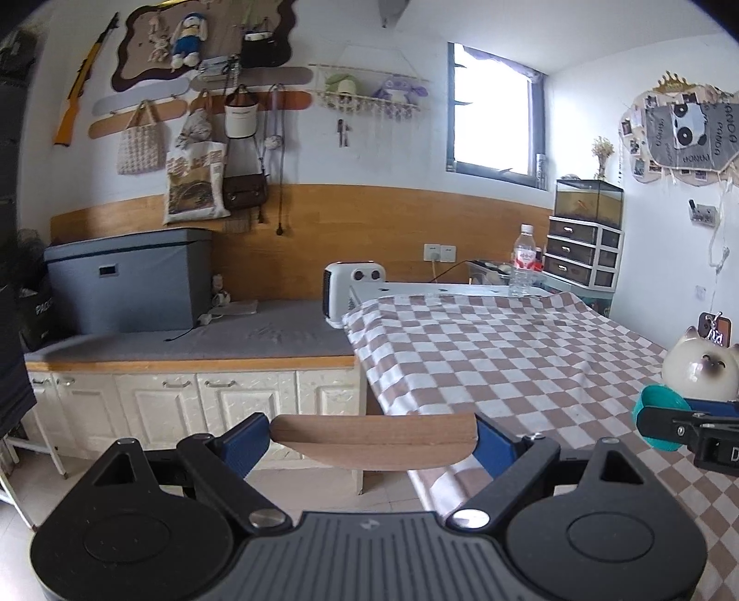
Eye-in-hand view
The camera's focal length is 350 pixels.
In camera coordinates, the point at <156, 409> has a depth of 1.1 m.
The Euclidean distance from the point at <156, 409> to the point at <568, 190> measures 1.9 m.
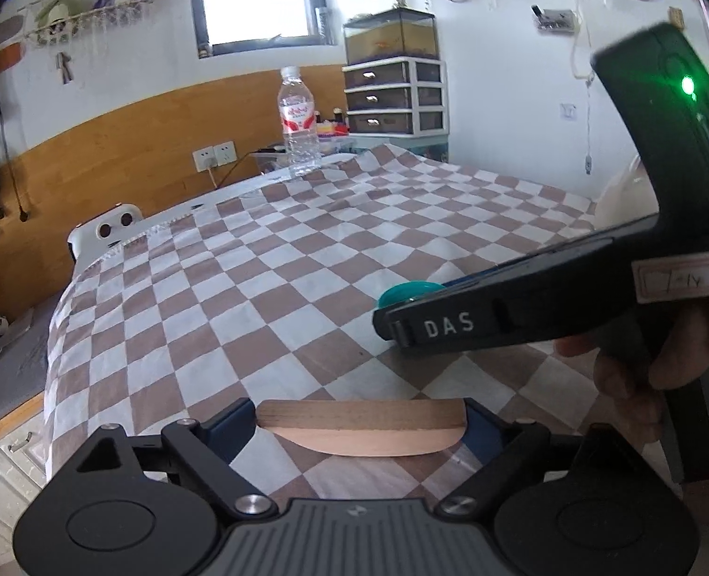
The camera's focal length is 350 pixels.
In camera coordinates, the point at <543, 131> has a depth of 0.9 m.
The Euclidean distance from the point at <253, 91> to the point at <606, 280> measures 1.4 m.
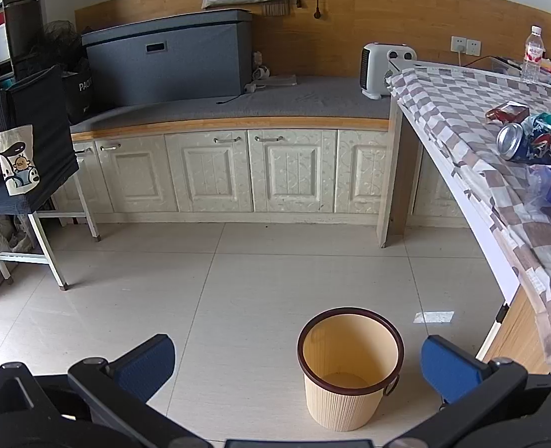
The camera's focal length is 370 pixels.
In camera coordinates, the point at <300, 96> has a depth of 1.5 m.
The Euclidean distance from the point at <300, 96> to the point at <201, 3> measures 0.8 m.
